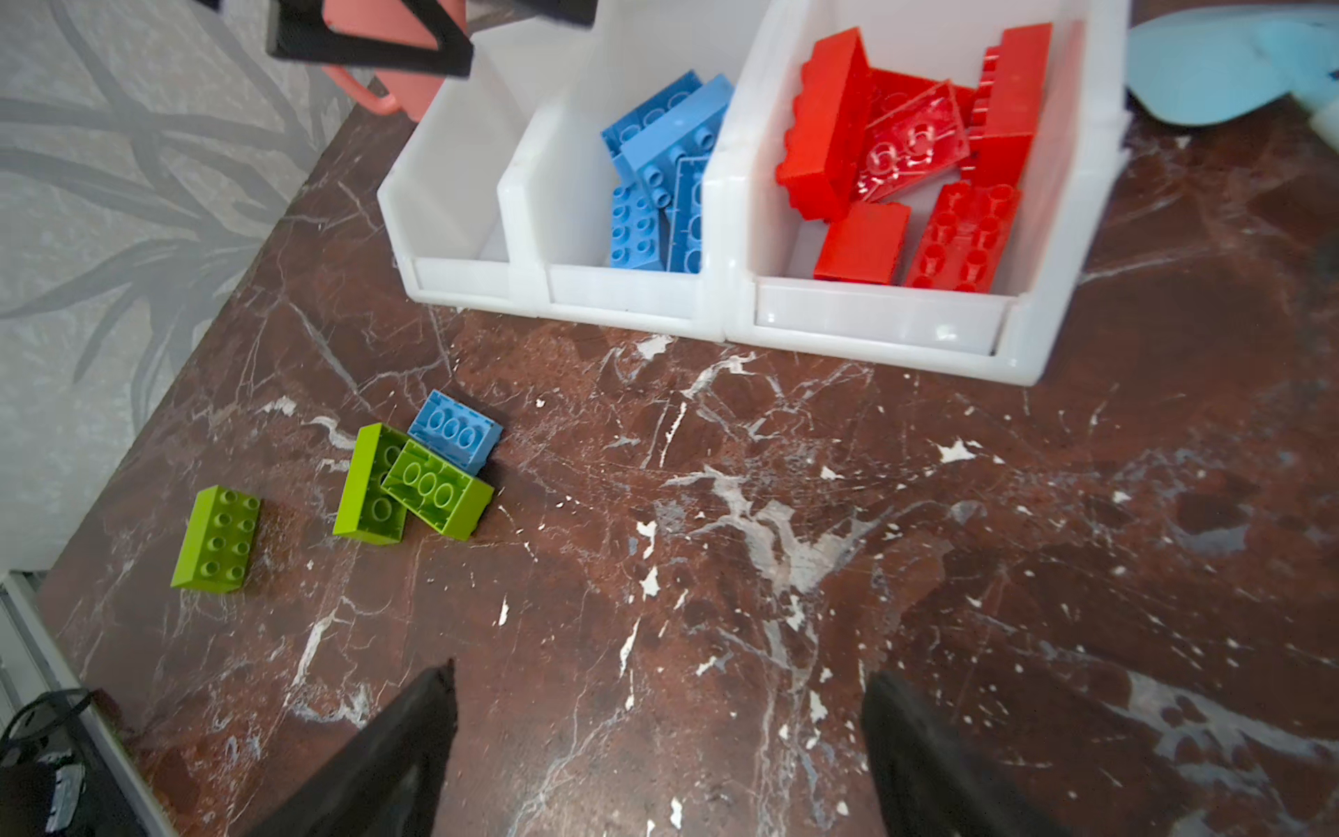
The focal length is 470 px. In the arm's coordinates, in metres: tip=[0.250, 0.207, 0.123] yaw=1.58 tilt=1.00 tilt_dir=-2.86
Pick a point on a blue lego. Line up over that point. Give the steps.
Blue lego: pixel (448, 428)
Where the gripper would land: (760, 684)
Gap right in the image ≈ -0.179 m
Gap up in the image ≈ 0.136 m
Image right, in the arm's axes = (cos(yaw), sin(yaw)) = (cos(1.58), sin(1.58)) = (-0.009, 1.000)
Image up, in the arm's axes = (-sin(yaw), cos(yaw)) = (-1.000, -0.009)
Move = gap right × image right + gap up × image up = -0.179 × (-0.009, 1.000) + 0.136 × (-1.000, -0.009) = (-0.134, -0.180) m
New position = tip + move = (0.250, 0.207) + (-0.134, -0.180) = (0.116, 0.027) m
Length of the move = √((-0.134)² + (-0.180)²) = 0.224 m
Lined up already (within 0.02 m)? 0.224 ≥ 0.02, so no
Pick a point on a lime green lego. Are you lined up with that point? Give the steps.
Lime green lego: pixel (211, 562)
Where the gripper would land: (760, 684)
Gap right in the image ≈ -0.355 m
Gap up in the image ≈ 0.070 m
Image right, in the arm's axes = (cos(yaw), sin(yaw)) = (cos(1.58), sin(1.58)) = (-0.009, 1.000)
Image up, in the arm's axes = (-sin(yaw), cos(yaw)) = (-1.000, -0.009)
Move = gap right × image right + gap up × image up = -0.355 × (-0.009, 1.000) + 0.070 × (-1.000, -0.009) = (-0.067, -0.356) m
New position = tip + move = (0.250, 0.207) + (-0.067, -0.356) = (0.183, -0.149) m
Length of the move = √((-0.067)² + (-0.356)²) = 0.362 m
Lined up (within 0.02 m)? 0.362 ≥ 0.02, so no
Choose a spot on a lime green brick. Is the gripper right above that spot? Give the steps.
Lime green brick: pixel (443, 495)
Where the gripper would land: (760, 684)
Gap right in the image ≈ -0.166 m
Gap up in the image ≈ 0.091 m
Image right, in the arm's axes = (cos(yaw), sin(yaw)) = (cos(1.58), sin(1.58)) = (-0.009, 1.000)
Image up, in the arm's axes = (-sin(yaw), cos(yaw)) = (-1.000, -0.009)
Move = gap right × image right + gap up × image up = -0.166 × (-0.009, 1.000) + 0.091 × (-1.000, -0.009) = (-0.090, -0.167) m
New position = tip + move = (0.250, 0.207) + (-0.090, -0.167) = (0.160, 0.040) m
Length of the move = √((-0.090)² + (-0.167)²) = 0.190 m
Lined up (within 0.02 m)? 0.190 ≥ 0.02, so no
